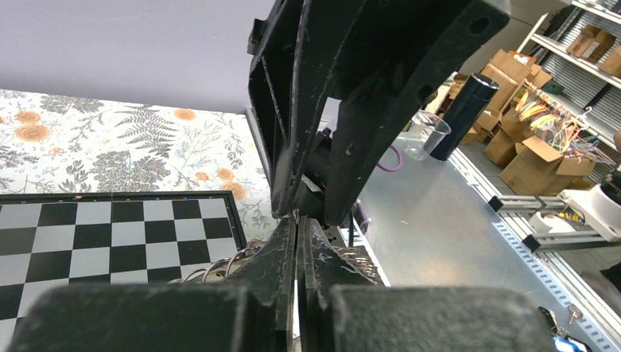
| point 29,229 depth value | 0.363 meters |
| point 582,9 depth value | 3.369 meters |
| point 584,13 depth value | 3.374 meters |
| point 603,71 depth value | 3.094 meters |
